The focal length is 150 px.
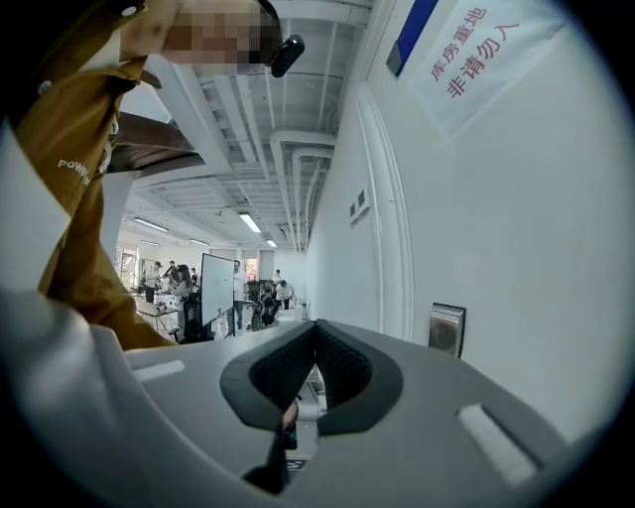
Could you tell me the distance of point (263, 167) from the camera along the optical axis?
1378mm

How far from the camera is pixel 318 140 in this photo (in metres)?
1.039

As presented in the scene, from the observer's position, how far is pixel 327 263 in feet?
4.445

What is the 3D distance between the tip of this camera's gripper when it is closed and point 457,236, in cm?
26.0

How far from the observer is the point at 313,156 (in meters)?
1.341

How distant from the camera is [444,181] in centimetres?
20.9

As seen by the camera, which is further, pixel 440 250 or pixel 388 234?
pixel 388 234

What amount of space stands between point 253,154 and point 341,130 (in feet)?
2.839

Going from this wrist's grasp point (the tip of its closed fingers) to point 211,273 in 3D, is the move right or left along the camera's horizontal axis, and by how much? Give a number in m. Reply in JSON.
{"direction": "left", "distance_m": 1.390}

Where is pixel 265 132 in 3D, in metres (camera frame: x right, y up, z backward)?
(-0.530, 1.188, -1.242)

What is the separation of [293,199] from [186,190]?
182.7cm

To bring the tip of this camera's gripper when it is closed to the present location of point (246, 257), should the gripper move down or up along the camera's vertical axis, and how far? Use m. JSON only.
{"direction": "down", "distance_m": 0.149}

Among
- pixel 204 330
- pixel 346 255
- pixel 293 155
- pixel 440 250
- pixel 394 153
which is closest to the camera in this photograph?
pixel 440 250

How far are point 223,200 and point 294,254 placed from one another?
2247mm

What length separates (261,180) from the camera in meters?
1.618

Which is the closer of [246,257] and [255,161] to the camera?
[255,161]

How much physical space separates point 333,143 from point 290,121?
53.8cm

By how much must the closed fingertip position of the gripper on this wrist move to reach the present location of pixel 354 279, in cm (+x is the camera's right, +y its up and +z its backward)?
(17.5, -8.1, -56.5)

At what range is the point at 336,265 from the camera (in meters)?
1.024

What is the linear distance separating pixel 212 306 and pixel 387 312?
2162mm

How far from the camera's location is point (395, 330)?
12.66 inches

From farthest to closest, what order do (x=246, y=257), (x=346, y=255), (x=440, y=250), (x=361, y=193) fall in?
(x=246, y=257) > (x=346, y=255) > (x=361, y=193) > (x=440, y=250)

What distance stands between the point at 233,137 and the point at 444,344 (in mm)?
2061

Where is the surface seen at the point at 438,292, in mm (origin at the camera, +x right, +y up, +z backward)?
(221, -77, -229)

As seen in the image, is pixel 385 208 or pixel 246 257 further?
pixel 246 257

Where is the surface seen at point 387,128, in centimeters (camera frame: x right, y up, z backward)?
(21.6, 37.9, -36.7)

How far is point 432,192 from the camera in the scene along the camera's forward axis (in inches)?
9.55
